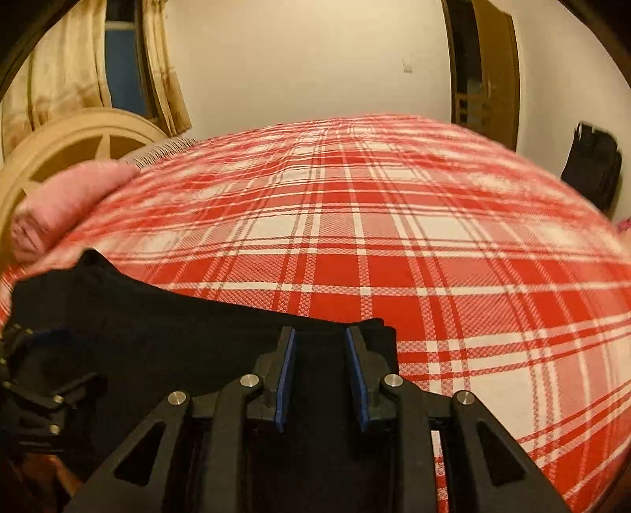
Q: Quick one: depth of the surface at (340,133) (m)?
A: 0.640
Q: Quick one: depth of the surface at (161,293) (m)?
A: 0.161
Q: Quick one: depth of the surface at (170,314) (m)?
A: 0.143
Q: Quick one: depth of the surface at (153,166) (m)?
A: 0.832
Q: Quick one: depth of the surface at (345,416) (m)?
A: 0.090
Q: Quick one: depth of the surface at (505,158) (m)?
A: 0.419
